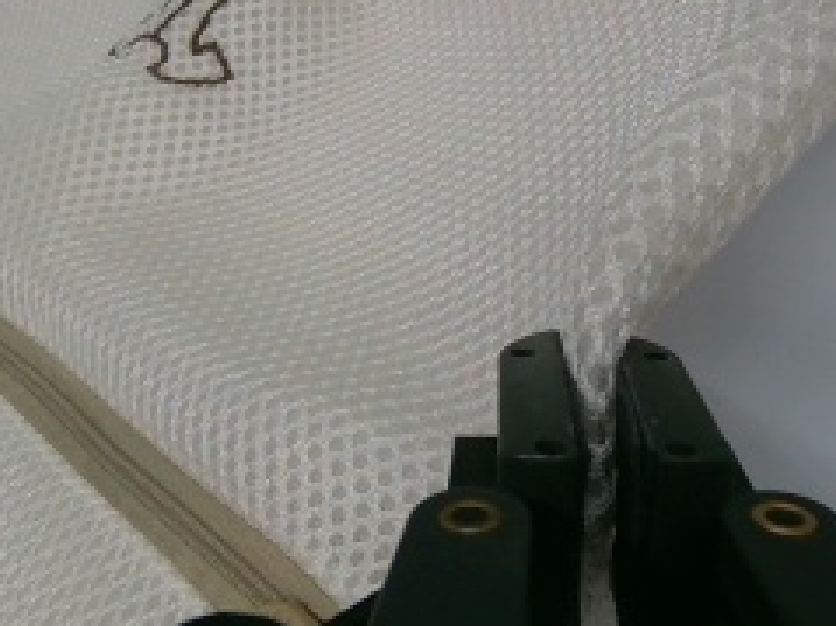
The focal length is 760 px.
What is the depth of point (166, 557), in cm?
13.7
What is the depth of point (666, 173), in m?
0.111
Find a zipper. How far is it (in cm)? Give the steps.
Position in the image: (40, 407)
Opposite edges: (18, 412), (61, 361)
Size in the image = sqrt((61 - 18)**2 + (412 - 361)**2) = 67 px
True size ~ 1.5 cm
Distance = focal length * true size / size in the image = 760 * 1.5 / 67 = 17.0 cm
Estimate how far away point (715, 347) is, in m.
0.163
